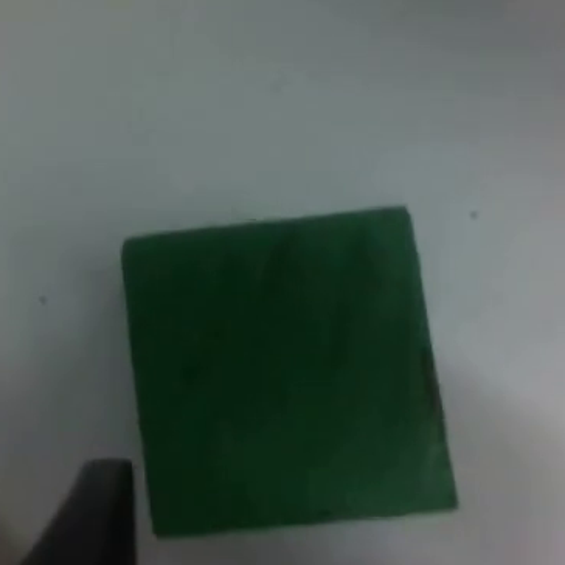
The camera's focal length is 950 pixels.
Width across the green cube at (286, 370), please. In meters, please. 0.047 meters
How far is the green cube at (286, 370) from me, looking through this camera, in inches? 6.0 inches
